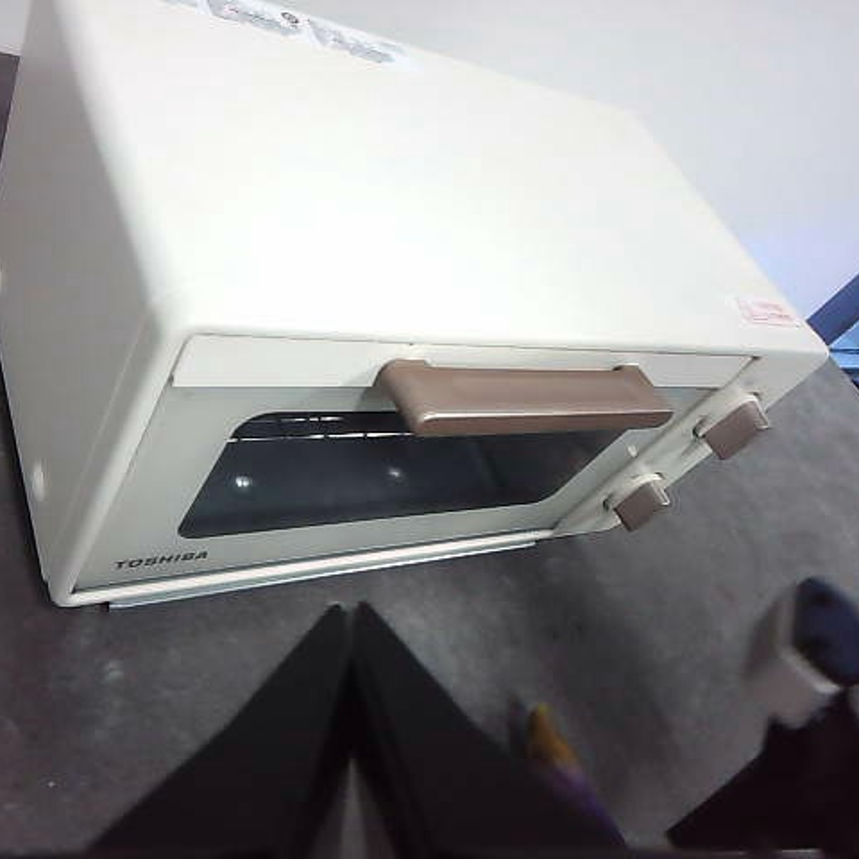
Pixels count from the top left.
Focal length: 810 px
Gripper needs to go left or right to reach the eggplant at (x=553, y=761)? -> Right.
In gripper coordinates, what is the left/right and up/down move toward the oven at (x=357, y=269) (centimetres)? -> Right by 0.1 centimetres, up by 2.6 centimetres.
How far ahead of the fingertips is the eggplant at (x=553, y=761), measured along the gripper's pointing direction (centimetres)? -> 22.4 centimetres.
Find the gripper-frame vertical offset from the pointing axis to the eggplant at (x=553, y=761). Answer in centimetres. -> Down by 23.1 centimetres.
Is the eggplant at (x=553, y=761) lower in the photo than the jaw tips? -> Yes.
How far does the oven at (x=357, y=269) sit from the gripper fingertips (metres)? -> 0.173 metres.
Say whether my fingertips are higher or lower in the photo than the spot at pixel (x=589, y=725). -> Higher.
